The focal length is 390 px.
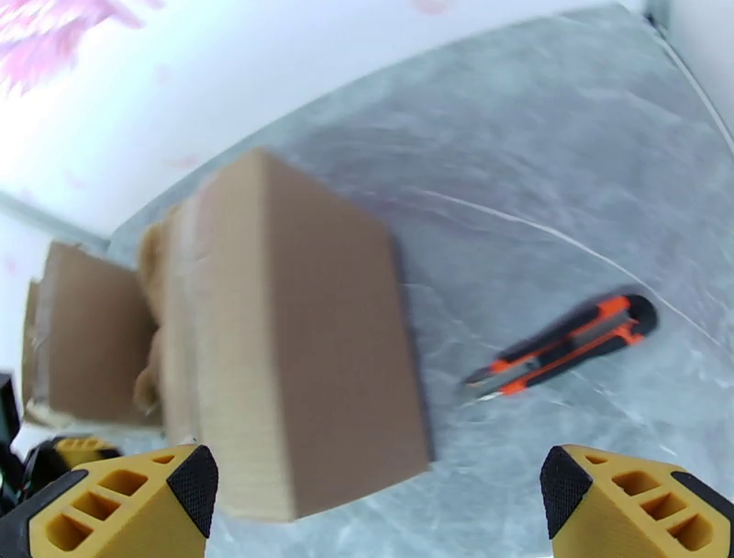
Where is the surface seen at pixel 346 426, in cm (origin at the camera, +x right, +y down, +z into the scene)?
(-1.8, 8.9, 22.4)

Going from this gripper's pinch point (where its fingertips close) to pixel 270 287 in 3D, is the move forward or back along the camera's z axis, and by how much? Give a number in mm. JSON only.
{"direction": "forward", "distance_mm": 118}

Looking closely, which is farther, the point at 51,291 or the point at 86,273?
the point at 86,273

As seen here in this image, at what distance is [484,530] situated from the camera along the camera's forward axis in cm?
26.3

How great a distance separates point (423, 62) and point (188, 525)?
1.661ft

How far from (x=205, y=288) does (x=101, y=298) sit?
31.9 cm

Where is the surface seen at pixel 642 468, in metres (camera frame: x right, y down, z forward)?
(0.064, 0.045, 0.066)

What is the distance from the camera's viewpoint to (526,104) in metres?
0.355

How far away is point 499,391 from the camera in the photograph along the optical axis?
0.291 meters

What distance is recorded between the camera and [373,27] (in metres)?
0.402

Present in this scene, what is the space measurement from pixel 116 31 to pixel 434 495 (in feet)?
2.077

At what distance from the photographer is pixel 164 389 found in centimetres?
24.5

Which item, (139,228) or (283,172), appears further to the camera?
(139,228)

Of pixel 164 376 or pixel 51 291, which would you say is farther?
pixel 51 291

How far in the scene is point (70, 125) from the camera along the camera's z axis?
17.21 inches

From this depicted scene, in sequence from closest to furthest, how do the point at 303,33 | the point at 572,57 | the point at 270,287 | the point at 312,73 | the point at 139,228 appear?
the point at 270,287, the point at 572,57, the point at 303,33, the point at 312,73, the point at 139,228

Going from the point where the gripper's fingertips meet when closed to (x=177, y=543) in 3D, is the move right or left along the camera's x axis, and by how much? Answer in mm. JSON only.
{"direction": "left", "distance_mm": 49}

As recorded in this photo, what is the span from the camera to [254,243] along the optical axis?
0.719ft

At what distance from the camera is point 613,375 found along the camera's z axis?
25.5 centimetres

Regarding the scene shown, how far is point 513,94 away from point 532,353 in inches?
10.64

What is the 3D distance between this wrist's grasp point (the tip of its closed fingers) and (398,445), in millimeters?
193

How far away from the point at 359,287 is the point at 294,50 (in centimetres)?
34.0

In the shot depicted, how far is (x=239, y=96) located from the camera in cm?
48.6

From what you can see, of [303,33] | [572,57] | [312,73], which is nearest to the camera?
[572,57]

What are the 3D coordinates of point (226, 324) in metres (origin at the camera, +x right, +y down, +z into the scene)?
(-0.087, 0.026, 0.213)

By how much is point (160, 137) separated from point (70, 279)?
279 mm

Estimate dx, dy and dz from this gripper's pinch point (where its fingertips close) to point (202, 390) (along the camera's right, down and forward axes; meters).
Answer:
(-0.108, 0.019, 0.121)
